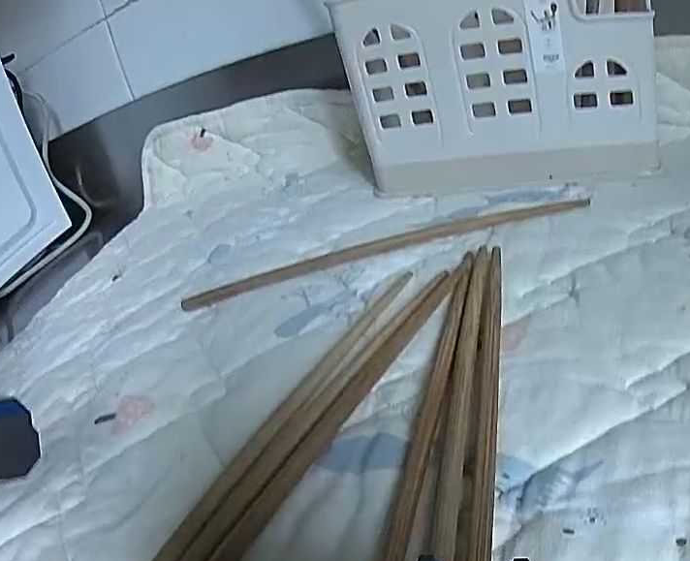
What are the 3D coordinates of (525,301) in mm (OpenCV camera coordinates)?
(78, 8, 251)

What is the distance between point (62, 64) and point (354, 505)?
2.217 ft

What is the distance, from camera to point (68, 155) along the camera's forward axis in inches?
27.56

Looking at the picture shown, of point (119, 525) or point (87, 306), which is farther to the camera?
point (87, 306)

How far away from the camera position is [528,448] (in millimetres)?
178

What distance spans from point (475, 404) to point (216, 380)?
128 millimetres

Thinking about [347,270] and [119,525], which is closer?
[119,525]

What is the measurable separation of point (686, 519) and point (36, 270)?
675mm

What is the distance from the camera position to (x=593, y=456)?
166 millimetres

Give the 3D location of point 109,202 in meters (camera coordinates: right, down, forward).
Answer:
(-0.297, -0.111, 0.713)

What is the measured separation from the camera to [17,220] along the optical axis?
1.966 ft

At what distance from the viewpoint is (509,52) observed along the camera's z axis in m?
0.326

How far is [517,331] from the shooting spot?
0.233 meters

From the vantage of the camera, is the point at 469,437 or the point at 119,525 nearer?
the point at 469,437

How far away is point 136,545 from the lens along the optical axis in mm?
198

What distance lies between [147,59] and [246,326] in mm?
426

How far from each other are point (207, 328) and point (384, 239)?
10.9cm

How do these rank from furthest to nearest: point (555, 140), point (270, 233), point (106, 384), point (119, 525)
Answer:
point (270, 233) → point (555, 140) → point (106, 384) → point (119, 525)

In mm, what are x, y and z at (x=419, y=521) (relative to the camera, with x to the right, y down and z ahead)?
(21, 71, 165)

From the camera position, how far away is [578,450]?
0.170 meters

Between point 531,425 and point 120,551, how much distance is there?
158 mm

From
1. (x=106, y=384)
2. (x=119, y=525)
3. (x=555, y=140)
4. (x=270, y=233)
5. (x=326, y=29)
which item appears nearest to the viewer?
(x=119, y=525)

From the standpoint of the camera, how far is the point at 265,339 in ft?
0.948
